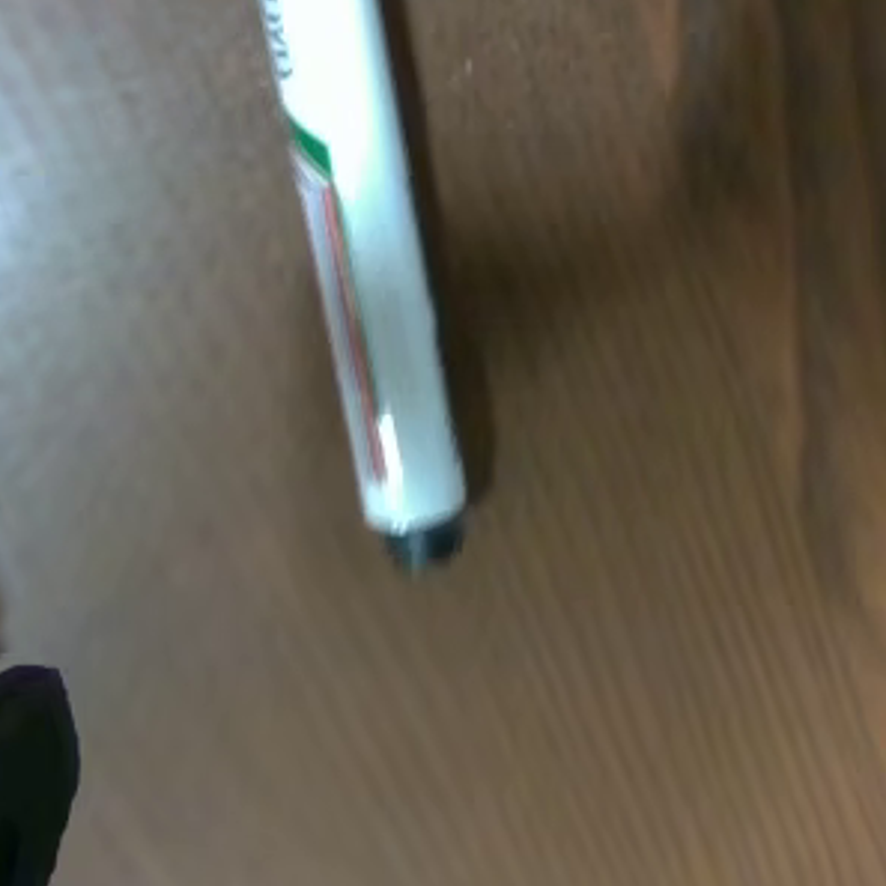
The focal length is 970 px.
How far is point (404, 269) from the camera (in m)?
0.136
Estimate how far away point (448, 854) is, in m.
0.184
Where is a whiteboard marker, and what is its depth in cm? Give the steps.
Pixel: (392, 380)
Endpoints: (306, 210), (409, 192)
Span in the image = sqrt((409 - 306)^2 + (210 - 192)^2) = 105 px
Actual span ≈ 1.4 cm
Distance = focal length * actual span / span in the image = 970 * 1.4 / 105 = 12.9 cm
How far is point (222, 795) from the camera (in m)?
0.171
